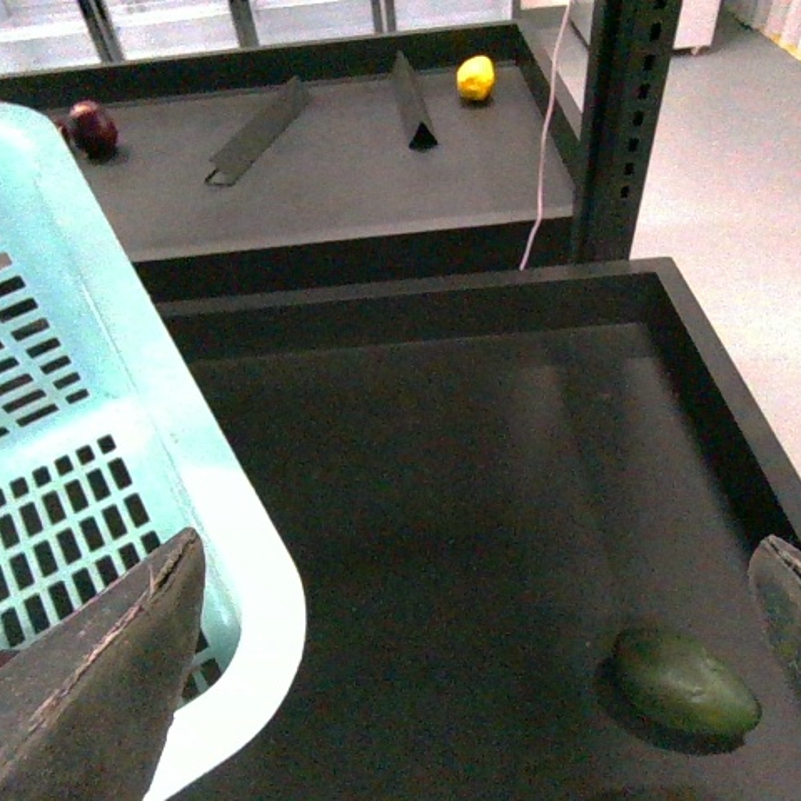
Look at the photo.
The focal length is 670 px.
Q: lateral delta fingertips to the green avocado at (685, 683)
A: It's 6.4 in right.
